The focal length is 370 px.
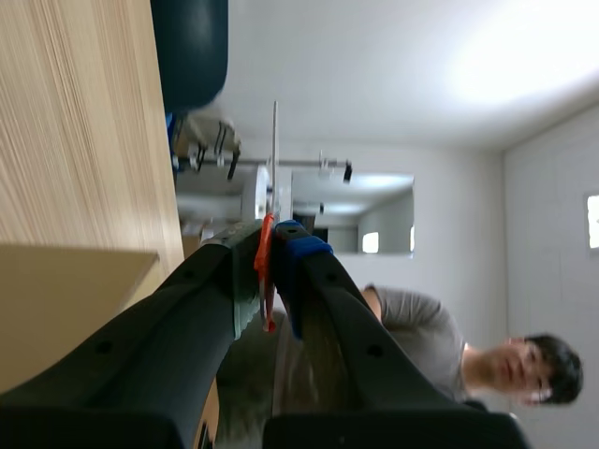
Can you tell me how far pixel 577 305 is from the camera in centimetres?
187.9

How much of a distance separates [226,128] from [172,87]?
4.959ft

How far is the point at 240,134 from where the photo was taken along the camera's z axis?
238.8 cm

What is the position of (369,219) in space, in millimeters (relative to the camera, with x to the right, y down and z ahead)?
(509, -26, 2943)

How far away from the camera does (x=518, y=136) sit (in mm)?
2234

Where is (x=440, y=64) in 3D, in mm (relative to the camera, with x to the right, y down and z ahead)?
(570, -671, 1535)

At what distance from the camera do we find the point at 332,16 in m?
1.274

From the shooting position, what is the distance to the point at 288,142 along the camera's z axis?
250.9 cm

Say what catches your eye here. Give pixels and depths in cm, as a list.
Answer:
- person (440, 347): 107.2 cm

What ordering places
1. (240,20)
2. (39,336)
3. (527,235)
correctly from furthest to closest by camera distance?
1. (527,235)
2. (240,20)
3. (39,336)

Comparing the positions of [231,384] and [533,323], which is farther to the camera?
[533,323]

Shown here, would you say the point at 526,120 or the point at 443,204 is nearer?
the point at 526,120

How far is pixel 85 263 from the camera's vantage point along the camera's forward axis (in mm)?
193

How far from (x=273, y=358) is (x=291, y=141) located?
169.8cm

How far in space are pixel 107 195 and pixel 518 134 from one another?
2444mm

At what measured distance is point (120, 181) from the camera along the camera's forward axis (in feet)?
1.238

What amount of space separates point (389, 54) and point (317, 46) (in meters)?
0.297

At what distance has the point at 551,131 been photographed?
2078mm
